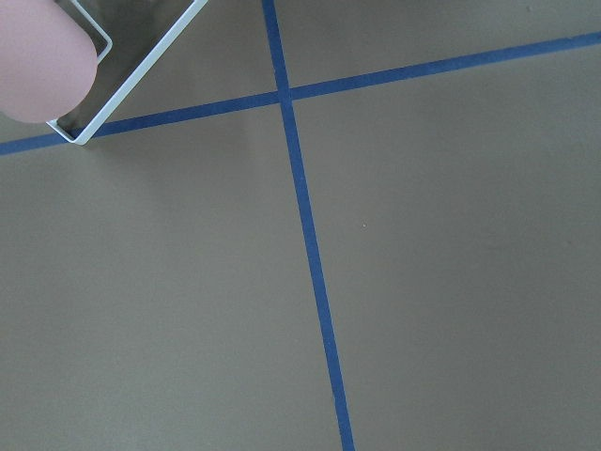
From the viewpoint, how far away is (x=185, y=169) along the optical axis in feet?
1.17

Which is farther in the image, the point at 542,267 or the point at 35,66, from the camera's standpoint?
the point at 542,267

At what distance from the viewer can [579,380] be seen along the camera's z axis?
363 millimetres

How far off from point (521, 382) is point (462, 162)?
0.19 metres

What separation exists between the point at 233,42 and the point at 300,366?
0.27 metres

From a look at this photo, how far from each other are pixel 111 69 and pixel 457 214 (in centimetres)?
30.5

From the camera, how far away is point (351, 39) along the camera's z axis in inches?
13.88

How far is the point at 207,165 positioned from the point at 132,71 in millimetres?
96

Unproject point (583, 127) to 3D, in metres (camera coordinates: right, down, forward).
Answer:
(0.230, -0.082, 0.355)

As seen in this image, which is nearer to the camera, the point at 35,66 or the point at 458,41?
the point at 35,66

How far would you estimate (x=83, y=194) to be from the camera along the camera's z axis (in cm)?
35.8

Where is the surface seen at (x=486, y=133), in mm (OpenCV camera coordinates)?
(151, -77, 355)

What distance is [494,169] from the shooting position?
356mm

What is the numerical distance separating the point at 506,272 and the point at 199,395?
0.27 meters

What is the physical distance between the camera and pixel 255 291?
1.184ft

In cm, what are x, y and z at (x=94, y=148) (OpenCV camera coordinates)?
(-16.9, -6.5, 35.6)

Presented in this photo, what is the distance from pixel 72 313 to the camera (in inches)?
14.24

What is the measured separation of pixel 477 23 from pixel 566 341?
0.889ft

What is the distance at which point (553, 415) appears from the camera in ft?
1.20

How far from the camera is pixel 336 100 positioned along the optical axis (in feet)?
1.16

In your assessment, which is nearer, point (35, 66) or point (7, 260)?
point (35, 66)
